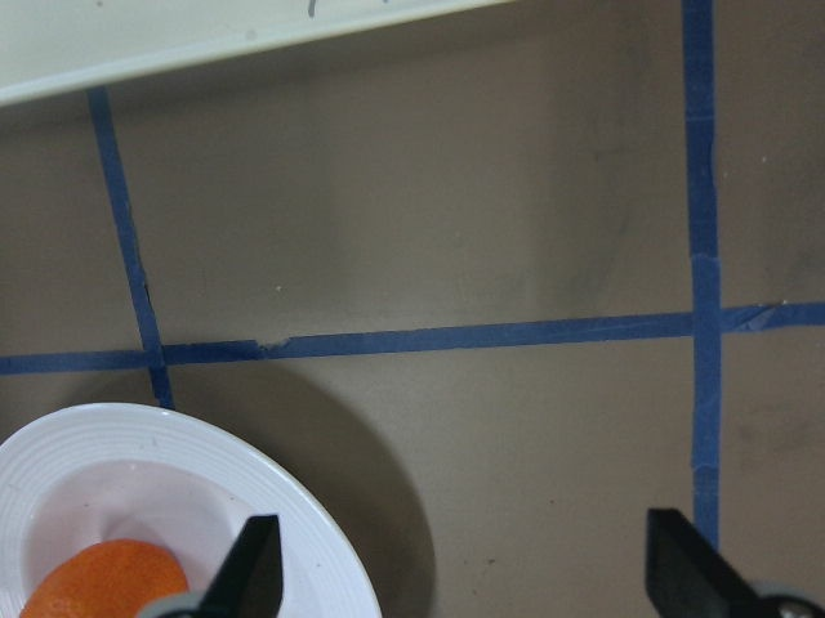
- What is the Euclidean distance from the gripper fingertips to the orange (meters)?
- 0.202 meters
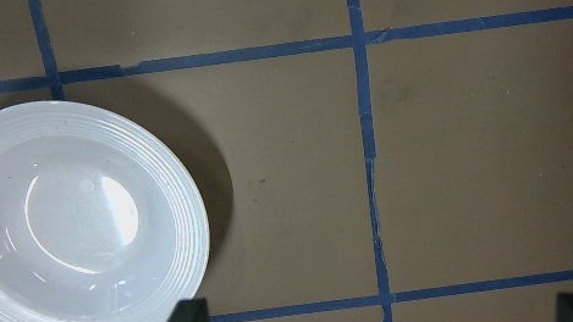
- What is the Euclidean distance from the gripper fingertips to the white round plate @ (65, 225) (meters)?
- 0.402 meters
